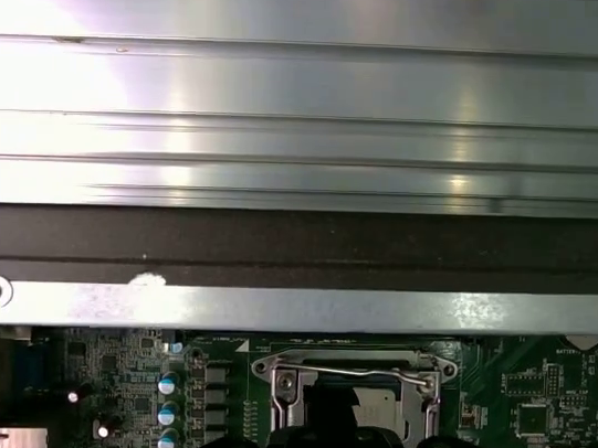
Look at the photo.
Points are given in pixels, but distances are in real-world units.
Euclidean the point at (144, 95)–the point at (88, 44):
39mm
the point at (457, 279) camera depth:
67mm
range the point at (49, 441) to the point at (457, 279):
197mm
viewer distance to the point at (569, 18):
241mm
